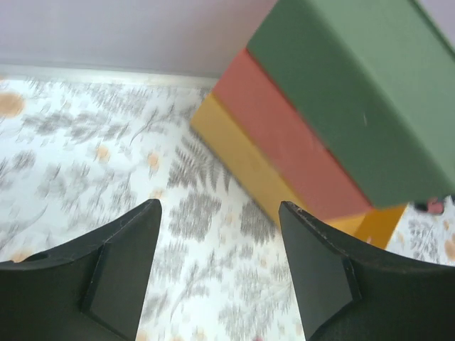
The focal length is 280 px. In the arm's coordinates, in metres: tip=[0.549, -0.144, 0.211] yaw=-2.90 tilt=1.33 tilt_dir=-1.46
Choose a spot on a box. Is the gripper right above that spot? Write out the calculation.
Box: at (334, 106)
Going straight down, the gripper lands at: (142, 251)
Offset right in the picture ≈ 0.103 m
Offset up in the picture ≈ 0.099 m
Picture right, in the arm's axes = (cos(yaw), sin(yaw)) = (cos(-2.90), sin(-2.90)) = (-0.971, -0.239)
Picture up, in the arm's axes = (-sin(yaw), cos(yaw)) = (0.239, -0.971)
Move = offset right × picture right + offset up × picture up = 0.103 × (-0.971, -0.239) + 0.099 × (0.239, -0.971) = (-0.076, -0.121) m
Goal = tip + move = (0.549, -0.144) + (-0.076, -0.121) = (0.473, -0.265) m
Distance to move = √((-0.076)² + (-0.121)²) = 0.143 m
Lined up (within 0.02 m)? 0.143 ≥ 0.02, so no
